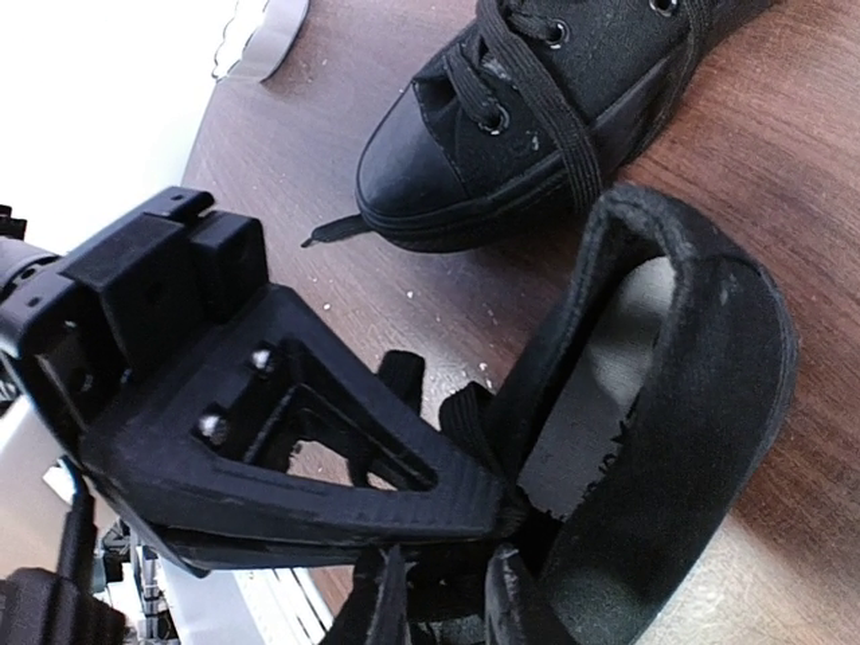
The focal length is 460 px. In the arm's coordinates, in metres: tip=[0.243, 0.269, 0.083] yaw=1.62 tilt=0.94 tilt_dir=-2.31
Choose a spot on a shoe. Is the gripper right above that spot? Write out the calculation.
Shoe: pixel (505, 137)
Going straight down, the gripper lands at: (444, 563)
Offset right in the image: about 0.005 m
Offset up in the image: about 0.114 m
Image right, in the arm's axes = (cos(yaw), sin(yaw)) = (cos(1.62), sin(1.62)) = (-0.049, 0.999)
Image up, in the arm's axes = (-sin(yaw), cos(yaw)) = (-0.999, -0.049)
Move = offset right * image right + offset up * image up = 0.005 * (-0.049, 0.999) + 0.114 * (-0.999, -0.049) = (-0.114, -0.001) m
New position = tip + move = (0.243, 0.269) + (-0.114, -0.001) = (0.129, 0.268) m
Distance to move = sqrt((-0.114)^2 + (-0.001)^2) = 0.114 m
Lined up (within 0.02 m)? 0.114 >= 0.02, so no
